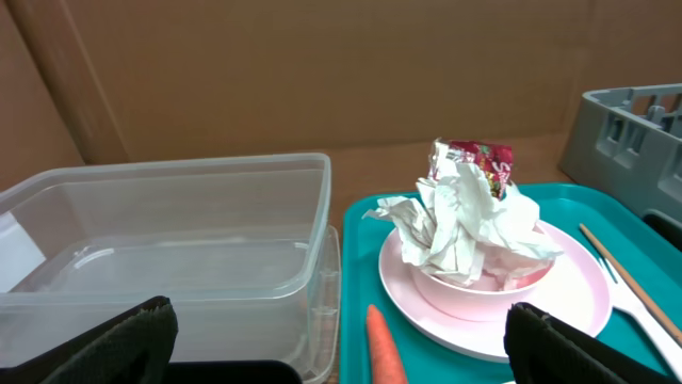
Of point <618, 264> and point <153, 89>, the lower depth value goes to point <618, 264>.
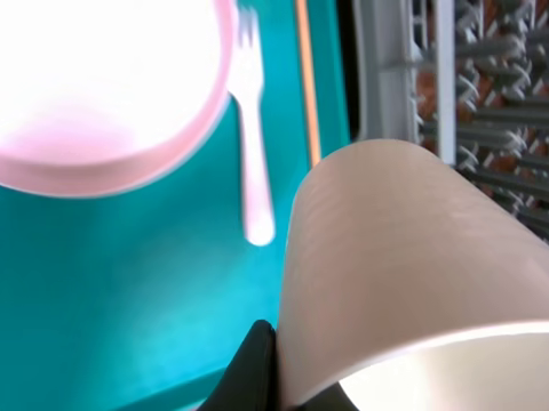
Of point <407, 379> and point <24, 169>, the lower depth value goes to point <407, 379>.
